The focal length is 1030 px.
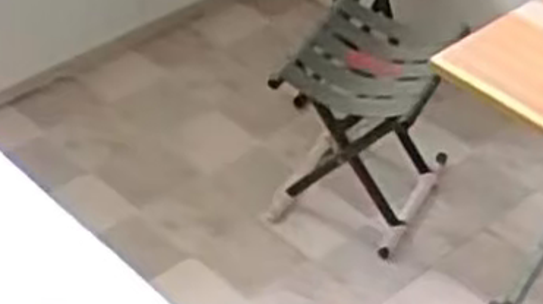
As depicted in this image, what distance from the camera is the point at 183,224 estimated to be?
2173mm

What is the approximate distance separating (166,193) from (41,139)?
0.989ft

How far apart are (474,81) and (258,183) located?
34.35 inches

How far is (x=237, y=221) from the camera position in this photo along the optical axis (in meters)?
2.11

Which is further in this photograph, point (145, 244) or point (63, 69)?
point (63, 69)

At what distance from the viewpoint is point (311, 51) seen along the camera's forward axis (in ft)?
6.46

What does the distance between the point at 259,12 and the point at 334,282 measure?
775 millimetres

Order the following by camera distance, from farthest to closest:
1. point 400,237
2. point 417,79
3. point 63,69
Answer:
point 63,69 > point 400,237 > point 417,79

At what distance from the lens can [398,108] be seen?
1.81 metres

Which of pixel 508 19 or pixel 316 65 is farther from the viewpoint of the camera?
pixel 316 65

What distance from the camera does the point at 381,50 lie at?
2.02 meters

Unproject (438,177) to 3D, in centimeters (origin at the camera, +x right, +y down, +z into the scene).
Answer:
(36.8, 5.6, 226.1)

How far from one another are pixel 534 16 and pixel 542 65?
0.12 m

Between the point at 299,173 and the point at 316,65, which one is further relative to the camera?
the point at 299,173

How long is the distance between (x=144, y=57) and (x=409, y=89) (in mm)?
823

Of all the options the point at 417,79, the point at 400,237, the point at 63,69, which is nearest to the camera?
the point at 417,79

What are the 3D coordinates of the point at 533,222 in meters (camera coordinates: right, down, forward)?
(0.584, 0.158, 2.274)

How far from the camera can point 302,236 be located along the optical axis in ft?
6.84

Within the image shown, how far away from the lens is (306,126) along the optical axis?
2.28m

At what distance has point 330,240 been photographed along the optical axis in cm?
208.4

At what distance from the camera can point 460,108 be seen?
2.17m

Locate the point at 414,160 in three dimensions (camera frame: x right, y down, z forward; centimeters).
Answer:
(30.8, 1.7, 220.7)

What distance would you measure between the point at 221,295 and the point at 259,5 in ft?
2.73
